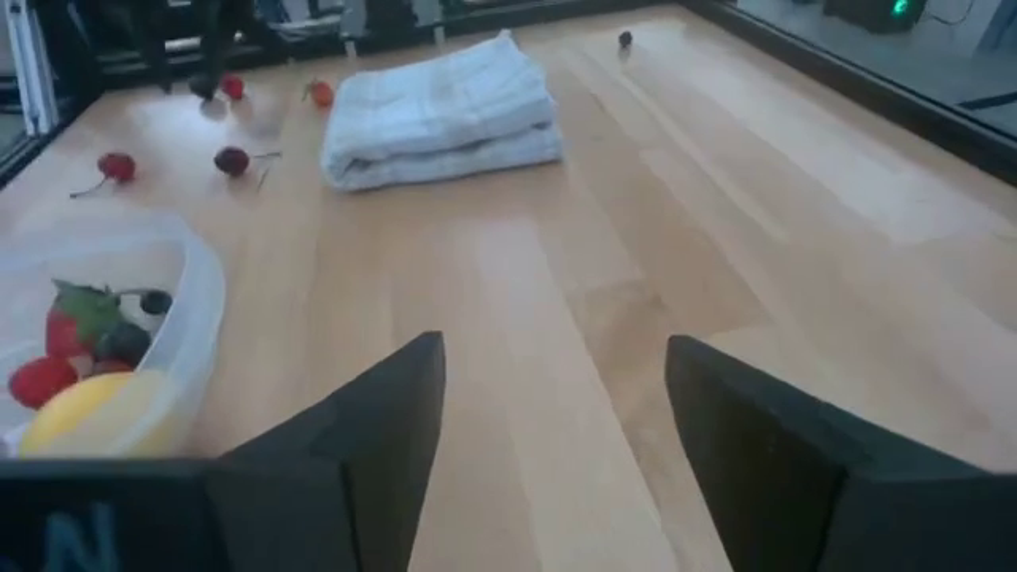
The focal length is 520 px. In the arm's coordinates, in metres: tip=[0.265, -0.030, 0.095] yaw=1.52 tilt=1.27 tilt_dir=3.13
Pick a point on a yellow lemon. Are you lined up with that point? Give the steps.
Yellow lemon: pixel (86, 396)
Going straight down, the gripper lands: below the picture
Gap right in the picture ≈ -0.175 m
Gap up in the picture ≈ 0.050 m
Picture right, in the arm's axes = (cos(yaw), sin(yaw)) = (cos(1.52), sin(1.52)) = (0.051, 0.999)
Picture up, in the arm's axes = (-sin(yaw), cos(yaw)) = (-0.999, 0.051)
Move = gap right * picture right + gap up * picture up = -0.175 * (0.051, 0.999) + 0.050 * (-0.999, 0.051) = (-0.059, -0.172) m
Target = tip + move = (0.265, -0.030) + (-0.059, -0.172) = (0.206, -0.202) m
Distance to move = sqrt((-0.059)^2 + (-0.172)^2) = 0.182 m
Lined up (within 0.02 m)? 0.182 >= 0.02, so no
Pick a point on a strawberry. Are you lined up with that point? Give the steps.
Strawberry: pixel (48, 374)
Going straight down, the gripper lands: below the picture
Gap right in the picture ≈ -0.228 m
Gap up in the picture ≈ 0.083 m
Picture right, in the arm's axes = (cos(yaw), sin(yaw)) = (cos(1.52), sin(1.52)) = (0.051, 0.999)
Picture up, in the arm's axes = (-sin(yaw), cos(yaw)) = (-0.999, 0.051)
Move = gap right * picture right + gap up * picture up = -0.228 * (0.051, 0.999) + 0.083 * (-0.999, 0.051) = (-0.095, -0.224) m
Target = tip + move = (0.265, -0.030) + (-0.095, -0.224) = (0.170, -0.254) m
Distance to move = sqrt((-0.095)^2 + (-0.224)^2) = 0.243 m
Lined up (within 0.02 m)? 0.243 >= 0.02, so no
